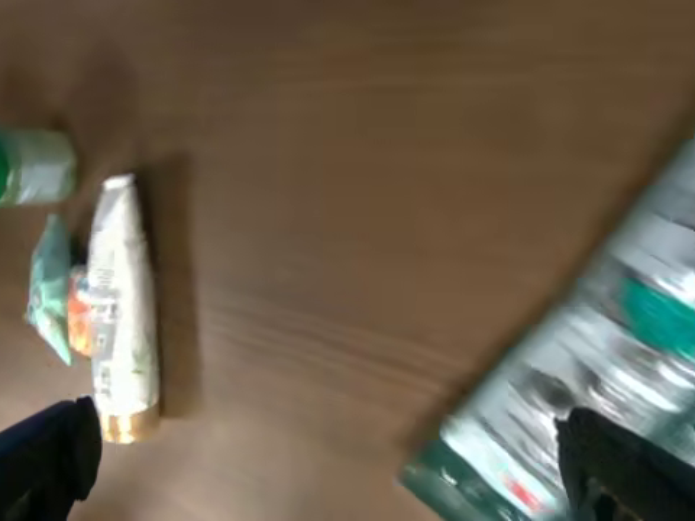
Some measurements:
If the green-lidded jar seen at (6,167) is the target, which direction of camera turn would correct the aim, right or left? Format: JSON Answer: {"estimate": "left"}
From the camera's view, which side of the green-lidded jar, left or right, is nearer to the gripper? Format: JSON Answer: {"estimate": "right"}
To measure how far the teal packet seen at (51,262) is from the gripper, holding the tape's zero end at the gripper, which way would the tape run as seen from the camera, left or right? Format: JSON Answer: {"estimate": "left"}
